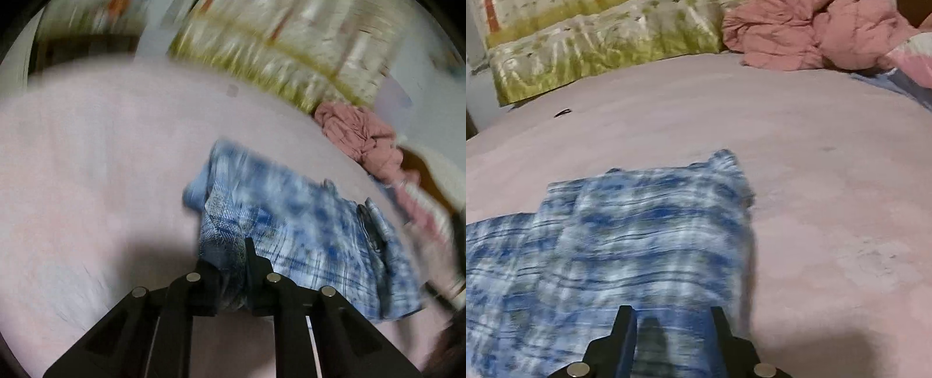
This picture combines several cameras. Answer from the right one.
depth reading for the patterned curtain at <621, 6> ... 112 centimeters.
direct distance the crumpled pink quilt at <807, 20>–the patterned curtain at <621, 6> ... 80 centimeters.
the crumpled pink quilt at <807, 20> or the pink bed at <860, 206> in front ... The pink bed.
